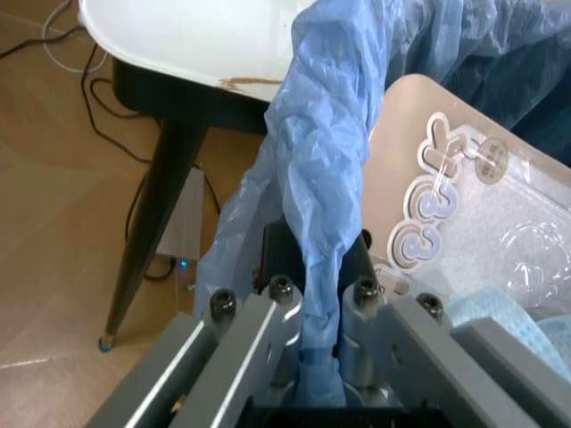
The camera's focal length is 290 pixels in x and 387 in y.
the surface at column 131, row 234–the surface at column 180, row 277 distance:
44.6 cm
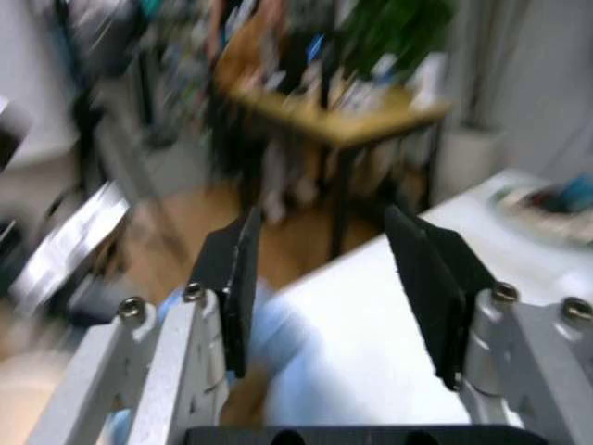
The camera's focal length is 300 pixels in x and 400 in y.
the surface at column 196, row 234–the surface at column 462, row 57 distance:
221.2 cm
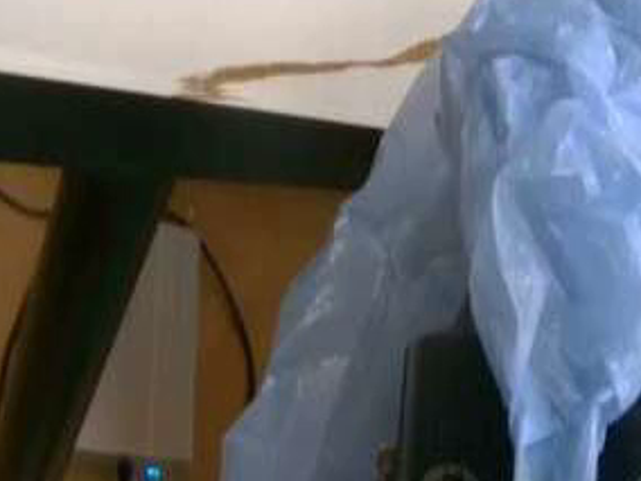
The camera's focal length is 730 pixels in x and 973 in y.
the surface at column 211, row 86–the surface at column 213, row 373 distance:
81.1 cm
